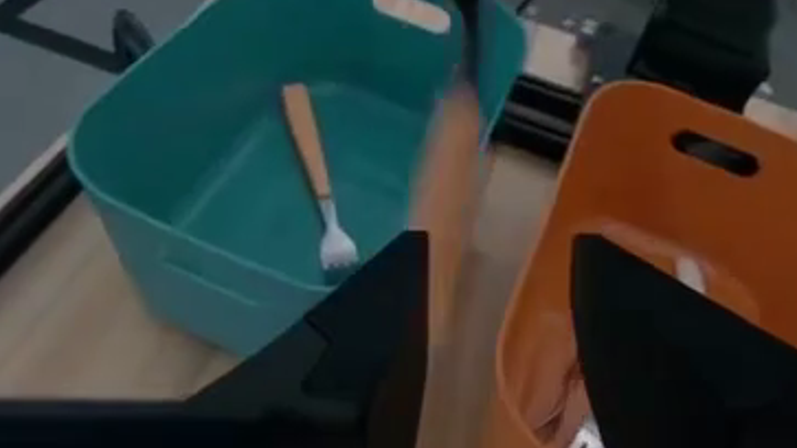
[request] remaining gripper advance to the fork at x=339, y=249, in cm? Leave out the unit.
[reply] 31.3
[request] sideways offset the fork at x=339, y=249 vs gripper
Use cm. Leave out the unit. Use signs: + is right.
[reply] -8.2
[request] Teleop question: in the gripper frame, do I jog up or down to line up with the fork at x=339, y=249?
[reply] down
